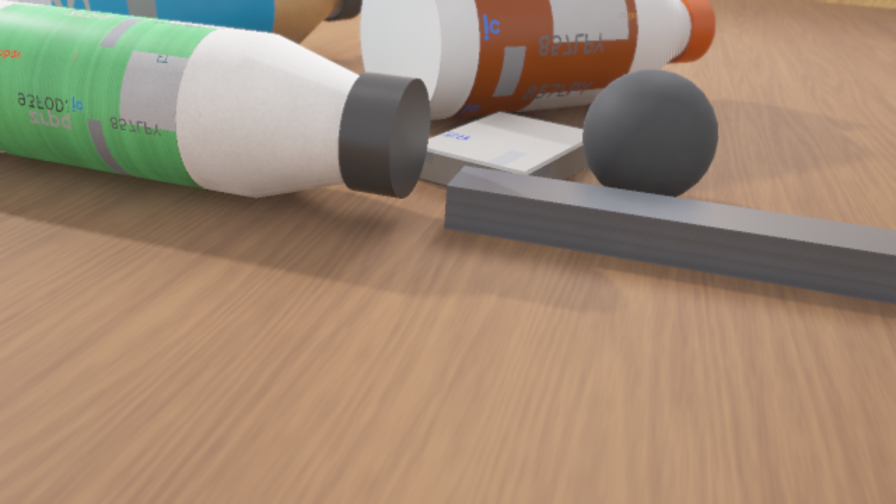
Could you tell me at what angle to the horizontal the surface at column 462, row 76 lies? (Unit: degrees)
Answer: 75
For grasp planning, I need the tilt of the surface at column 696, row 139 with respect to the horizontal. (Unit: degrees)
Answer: 76
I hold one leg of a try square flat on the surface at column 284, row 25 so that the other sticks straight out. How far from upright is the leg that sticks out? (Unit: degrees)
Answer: 73
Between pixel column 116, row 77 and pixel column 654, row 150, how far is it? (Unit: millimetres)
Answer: 136
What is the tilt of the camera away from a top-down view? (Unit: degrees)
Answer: 66
